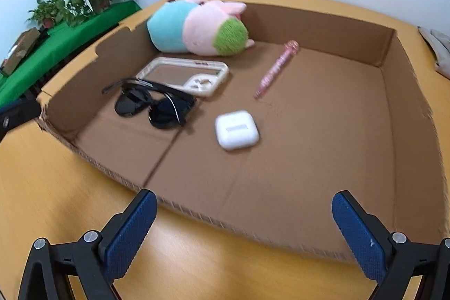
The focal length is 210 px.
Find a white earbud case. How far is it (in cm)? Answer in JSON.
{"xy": [237, 130], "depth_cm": 22.5}
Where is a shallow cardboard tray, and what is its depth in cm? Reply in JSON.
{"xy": [417, 140], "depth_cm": 16.3}
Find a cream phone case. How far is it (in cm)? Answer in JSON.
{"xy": [185, 74], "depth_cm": 32.9}
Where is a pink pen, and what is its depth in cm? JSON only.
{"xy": [277, 69], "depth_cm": 31.6}
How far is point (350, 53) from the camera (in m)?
0.337
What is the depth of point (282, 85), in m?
0.301
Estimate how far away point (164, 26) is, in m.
0.315
